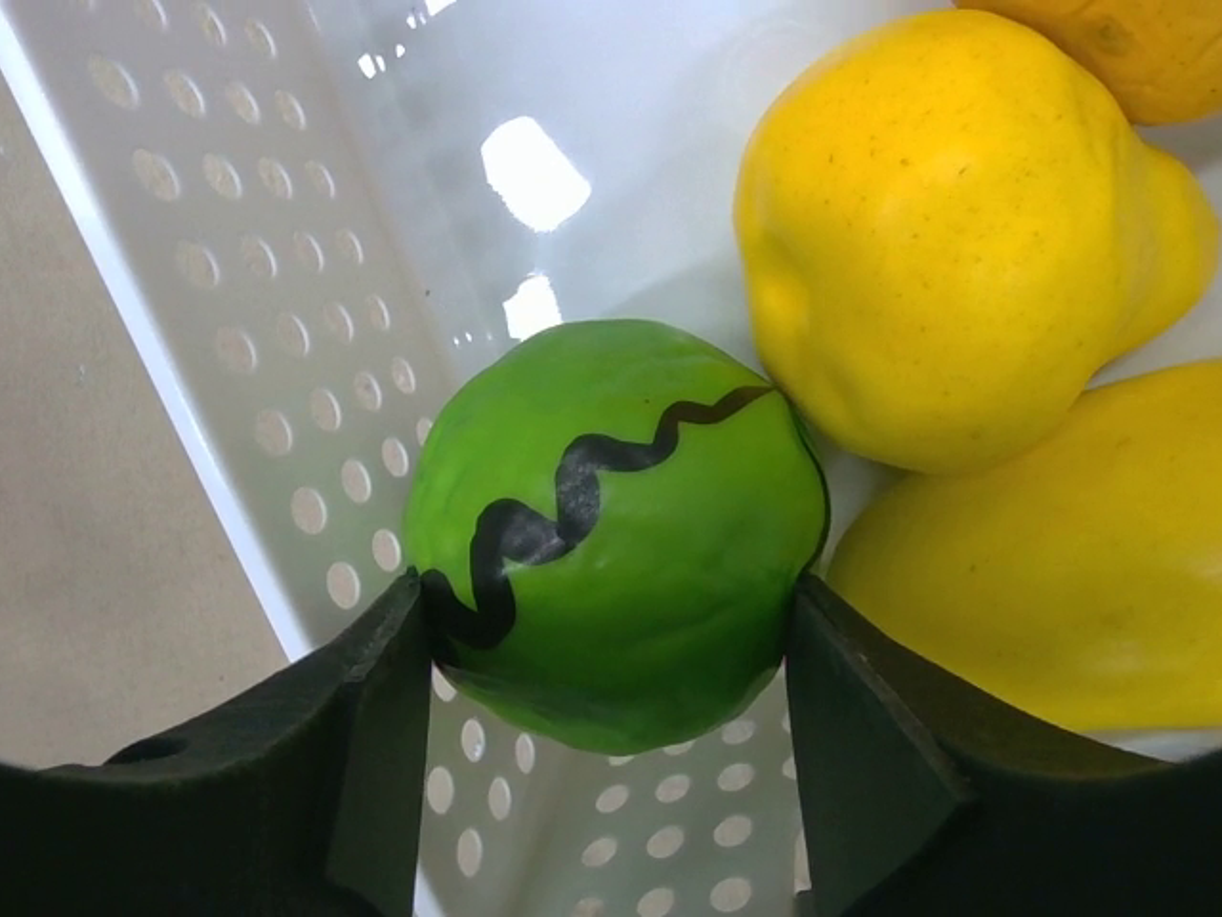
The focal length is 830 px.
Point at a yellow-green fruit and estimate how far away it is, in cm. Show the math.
Position in the image: (1159, 577)
Edges: (1122, 382), (1132, 727)
Size in the image = √((1132 − 1122)² + (727 − 382)²) = 345 px
Real size ≈ 5.9 cm
Distance from the camera = focal length × real size ÷ size in the image = 830 × 5.9 ÷ 345 = 14.2 cm
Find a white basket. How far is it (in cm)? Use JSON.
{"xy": [377, 182], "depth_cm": 19.3}
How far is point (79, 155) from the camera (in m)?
0.12
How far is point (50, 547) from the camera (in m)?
0.25
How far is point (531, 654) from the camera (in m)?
0.12
